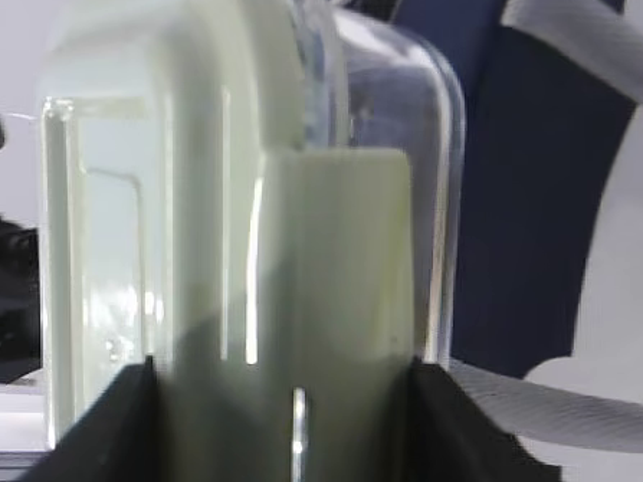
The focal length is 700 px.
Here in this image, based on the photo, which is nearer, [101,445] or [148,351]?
[101,445]

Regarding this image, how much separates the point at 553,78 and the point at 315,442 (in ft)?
0.49

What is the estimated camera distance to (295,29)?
0.10 m

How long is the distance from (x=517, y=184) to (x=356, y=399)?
0.14m

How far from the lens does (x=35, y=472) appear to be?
8.0 cm

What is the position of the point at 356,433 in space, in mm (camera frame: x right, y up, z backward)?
(5, -28, -101)

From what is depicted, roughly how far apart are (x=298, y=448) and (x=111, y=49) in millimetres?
73

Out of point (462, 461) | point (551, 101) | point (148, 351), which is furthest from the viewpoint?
point (551, 101)

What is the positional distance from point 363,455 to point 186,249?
0.04 m

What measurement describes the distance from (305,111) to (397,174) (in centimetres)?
1.7

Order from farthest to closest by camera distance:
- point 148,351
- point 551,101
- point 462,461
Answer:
point 551,101 → point 148,351 → point 462,461

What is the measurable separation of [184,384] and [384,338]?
0.03 meters

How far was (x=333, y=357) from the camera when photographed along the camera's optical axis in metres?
0.10

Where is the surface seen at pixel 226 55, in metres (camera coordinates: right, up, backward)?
(-0.014, 0.027, -0.102)

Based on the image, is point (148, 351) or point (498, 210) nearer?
point (148, 351)

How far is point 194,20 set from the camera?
10.5cm

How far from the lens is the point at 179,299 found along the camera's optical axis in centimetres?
10.7

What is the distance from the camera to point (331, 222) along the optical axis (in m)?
0.10

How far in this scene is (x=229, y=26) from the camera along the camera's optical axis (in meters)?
0.10

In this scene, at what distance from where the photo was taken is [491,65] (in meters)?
0.20

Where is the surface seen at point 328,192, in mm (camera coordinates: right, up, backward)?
(1, 7, -99)

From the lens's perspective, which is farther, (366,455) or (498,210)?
(498,210)

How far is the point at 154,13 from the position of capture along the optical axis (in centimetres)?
11.2
